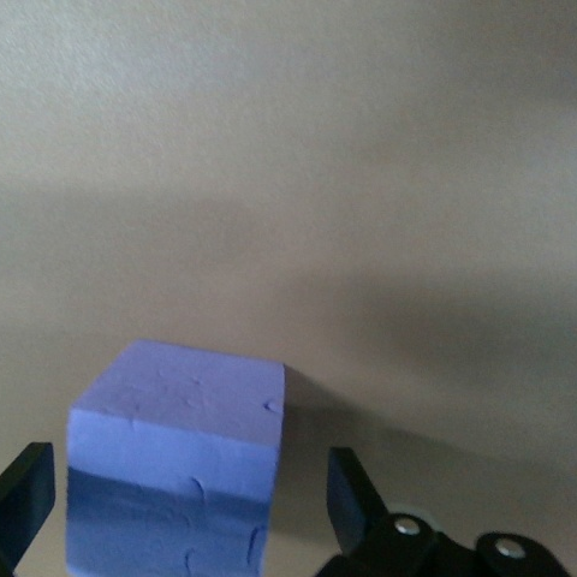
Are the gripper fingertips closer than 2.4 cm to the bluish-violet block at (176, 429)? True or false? False.
